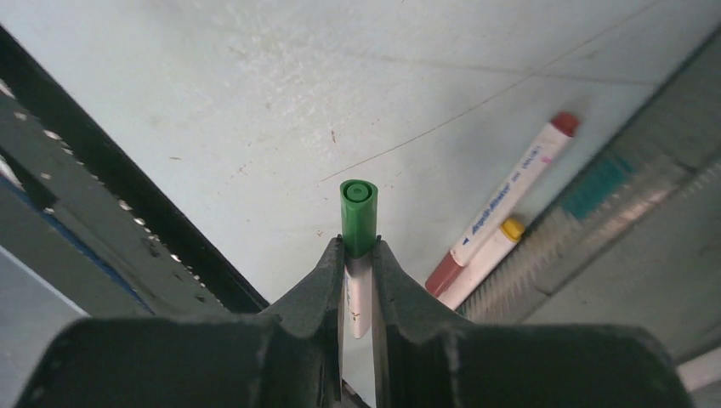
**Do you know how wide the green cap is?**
~1.2 cm.

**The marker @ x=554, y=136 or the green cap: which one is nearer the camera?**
The green cap.

